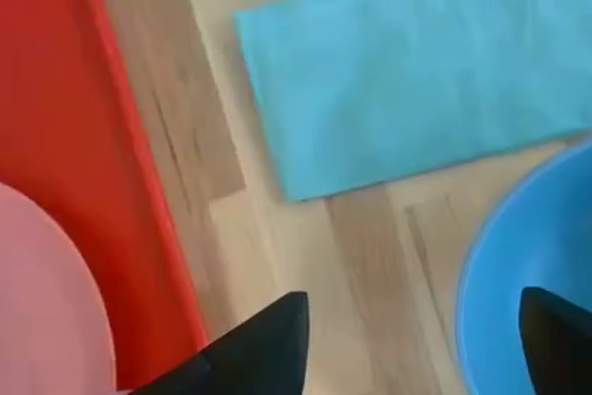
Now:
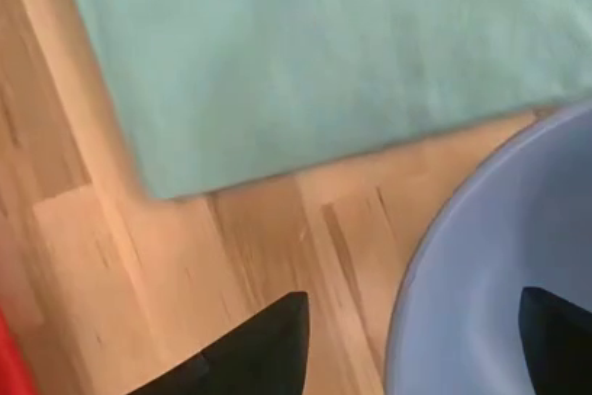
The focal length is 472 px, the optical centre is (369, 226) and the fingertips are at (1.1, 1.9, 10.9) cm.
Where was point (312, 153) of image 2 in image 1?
[399, 169]
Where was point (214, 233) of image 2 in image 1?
[328, 226]
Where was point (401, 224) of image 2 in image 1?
[463, 222]
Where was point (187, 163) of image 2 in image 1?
[312, 175]
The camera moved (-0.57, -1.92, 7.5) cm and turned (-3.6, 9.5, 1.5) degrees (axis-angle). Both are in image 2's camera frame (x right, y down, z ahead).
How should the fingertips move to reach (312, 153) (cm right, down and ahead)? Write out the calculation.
Same point in image 1: (399, 169)
Lens distortion: small
Without the rotation = (399, 169) rotated by (3.6, -9.5, -1.5) degrees = (319, 139)
Shift in y = 139 - 153 = -14 px
Pixels from centre = 139 - 226 = -87 px
Depth = (focal length × move down - pixels from centre × move ahead) / shift = (472 × (-1.92) - (-87) × 7.5) / (-14) = (-906.24 - (-652.5)) / (-14) = -253.74 / (-14) = 18.1 cm
Right of the camera = (x - centre x) × depth / focal length = (312 - 369) × 18.1 / 472 = -2.2 cm
Down from the camera = (y - centre y) × depth / focal length = (153 - 226) × 18.1 / 472 = -2.8 cm
Offset = (right, down, depth) - fingertips = (-2.2, -2.8, 18.1) - (1.1, 1.9, 10.9) = (-3.3, -4.7, 7.2) cm
Between the fingers? no
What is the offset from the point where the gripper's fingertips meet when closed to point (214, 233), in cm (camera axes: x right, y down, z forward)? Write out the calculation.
Same point in image 1: (328, 226)
Lens distortion: small
Without the rotation = (328, 226) rotated by (3.6, -9.5, -1.5) degrees = (247, 198)
Shift in y = 198 - 233 = -35 px
Pixels from centre = 198 - 226 = -28 px
Depth = (focal length × move down - pixels from centre × move ahead) / shift = (472 × (-1.92) - (-28) × 7.5) / (-35) = (-906.24 - (-210)) / (-35) = -696.24 / (-35) = 19.9 cm
Right of the camera = (x - centre x) × depth / focal length = (214 - 369) × 19.9 / 472 = -6.5 cm
Down from the camera = (y - centre y) × depth / focal length = (233 - 226) × 19.9 / 472 = 0.3 cm
Offset = (right, down, depth) - fingertips = (-6.5, 0.3, 19.9) - (1.1, 1.9, 10.9) = (-7.6, -1.6, 9.0) cm
Between the fingers? no
